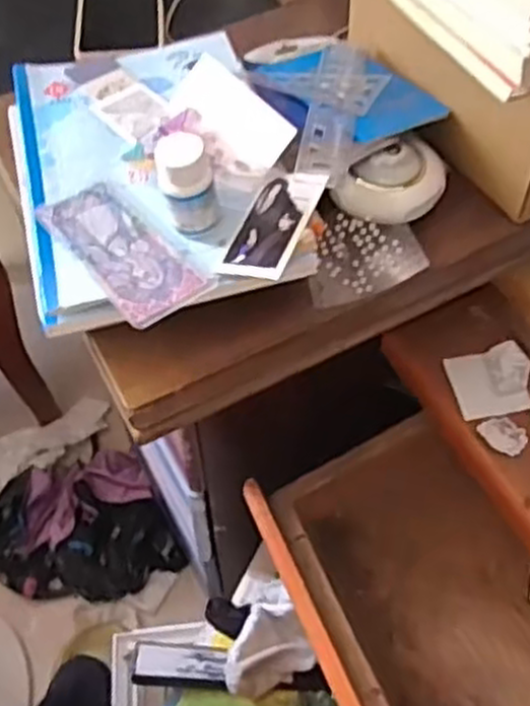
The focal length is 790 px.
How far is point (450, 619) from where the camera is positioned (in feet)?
2.433

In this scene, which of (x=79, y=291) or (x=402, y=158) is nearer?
(x=79, y=291)

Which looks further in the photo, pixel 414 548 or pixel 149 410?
pixel 414 548

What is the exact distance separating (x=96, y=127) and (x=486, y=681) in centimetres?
57.2

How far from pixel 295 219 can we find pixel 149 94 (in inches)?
7.32

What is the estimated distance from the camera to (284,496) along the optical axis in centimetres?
75.0

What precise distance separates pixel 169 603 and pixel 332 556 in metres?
0.465

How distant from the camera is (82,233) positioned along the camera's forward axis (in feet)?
1.713

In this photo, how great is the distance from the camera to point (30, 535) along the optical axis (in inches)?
47.07

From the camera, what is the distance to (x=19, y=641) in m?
1.185

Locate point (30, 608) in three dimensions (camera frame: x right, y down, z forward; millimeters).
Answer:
(-347, 376, 1216)

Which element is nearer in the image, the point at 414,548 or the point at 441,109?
the point at 441,109

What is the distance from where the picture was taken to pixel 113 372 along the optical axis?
19.95 inches

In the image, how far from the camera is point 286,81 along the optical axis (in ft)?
1.933

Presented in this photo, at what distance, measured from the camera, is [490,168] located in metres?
0.568

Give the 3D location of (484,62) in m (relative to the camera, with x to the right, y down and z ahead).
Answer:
(0.135, -0.178, 0.470)

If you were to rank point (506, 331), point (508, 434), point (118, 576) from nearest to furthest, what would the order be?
1. point (508, 434)
2. point (506, 331)
3. point (118, 576)

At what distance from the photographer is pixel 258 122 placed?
1.771 feet

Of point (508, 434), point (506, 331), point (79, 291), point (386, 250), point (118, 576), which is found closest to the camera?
point (79, 291)

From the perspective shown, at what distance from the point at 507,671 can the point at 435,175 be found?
0.439 metres

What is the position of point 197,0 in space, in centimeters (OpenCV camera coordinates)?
(-6.7, -35.2, 75.9)

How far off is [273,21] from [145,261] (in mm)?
360

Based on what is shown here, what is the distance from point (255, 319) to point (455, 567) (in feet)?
1.187
